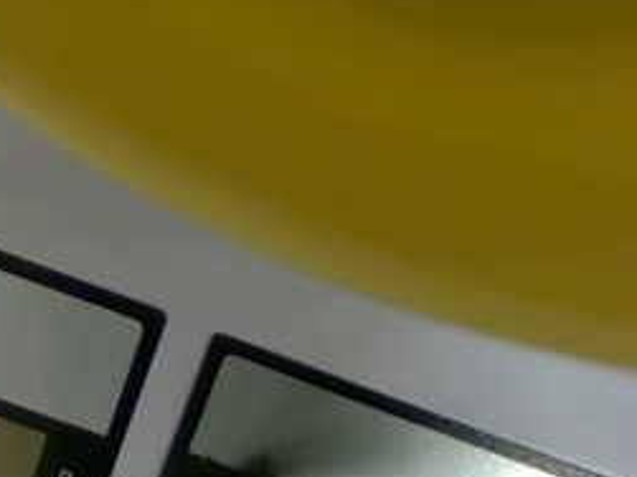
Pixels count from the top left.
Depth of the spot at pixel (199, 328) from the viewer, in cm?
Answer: 9.1
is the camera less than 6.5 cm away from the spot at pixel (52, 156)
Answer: No
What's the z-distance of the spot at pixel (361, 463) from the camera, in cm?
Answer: 9.4
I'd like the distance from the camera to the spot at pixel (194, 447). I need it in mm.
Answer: 94
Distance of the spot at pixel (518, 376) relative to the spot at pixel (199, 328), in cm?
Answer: 3.6
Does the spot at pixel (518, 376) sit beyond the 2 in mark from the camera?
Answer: Yes
